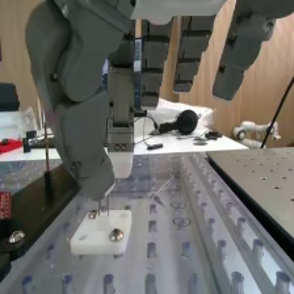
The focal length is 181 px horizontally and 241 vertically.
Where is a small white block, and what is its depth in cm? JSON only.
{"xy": [92, 238], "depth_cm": 12.7}
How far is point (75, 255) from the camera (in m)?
0.123
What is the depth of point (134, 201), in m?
0.189
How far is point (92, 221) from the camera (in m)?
0.145
